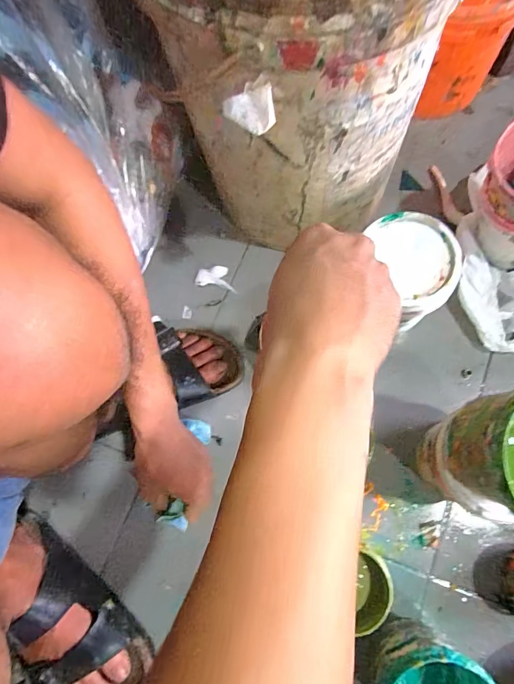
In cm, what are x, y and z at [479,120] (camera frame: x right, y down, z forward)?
(39.2, -38.2, 68.0)

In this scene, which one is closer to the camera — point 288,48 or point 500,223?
point 288,48

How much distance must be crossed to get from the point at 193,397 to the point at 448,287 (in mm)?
359

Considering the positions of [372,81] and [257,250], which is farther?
[257,250]

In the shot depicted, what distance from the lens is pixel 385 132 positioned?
428 millimetres

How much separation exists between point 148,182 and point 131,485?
1.324 feet

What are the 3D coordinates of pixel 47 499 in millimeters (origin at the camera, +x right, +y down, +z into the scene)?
(-279, 217, 556)

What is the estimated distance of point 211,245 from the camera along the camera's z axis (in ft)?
2.105

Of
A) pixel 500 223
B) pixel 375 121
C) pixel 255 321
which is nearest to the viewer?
pixel 375 121

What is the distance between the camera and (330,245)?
220 mm

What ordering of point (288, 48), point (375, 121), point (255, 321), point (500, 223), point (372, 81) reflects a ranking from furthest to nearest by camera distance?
point (255, 321), point (500, 223), point (375, 121), point (372, 81), point (288, 48)

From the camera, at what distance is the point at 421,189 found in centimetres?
64.2

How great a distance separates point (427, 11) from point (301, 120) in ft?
0.401

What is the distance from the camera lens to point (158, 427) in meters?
0.421

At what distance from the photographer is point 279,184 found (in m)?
0.472

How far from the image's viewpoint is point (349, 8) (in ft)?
0.934

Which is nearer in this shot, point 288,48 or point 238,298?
point 288,48

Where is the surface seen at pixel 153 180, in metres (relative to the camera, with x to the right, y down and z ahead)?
(-0.123, -0.198, 0.528)

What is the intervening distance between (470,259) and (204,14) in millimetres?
431

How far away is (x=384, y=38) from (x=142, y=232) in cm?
33.4

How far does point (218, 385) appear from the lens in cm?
54.6

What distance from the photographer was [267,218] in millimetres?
557

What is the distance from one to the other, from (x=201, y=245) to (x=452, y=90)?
455mm
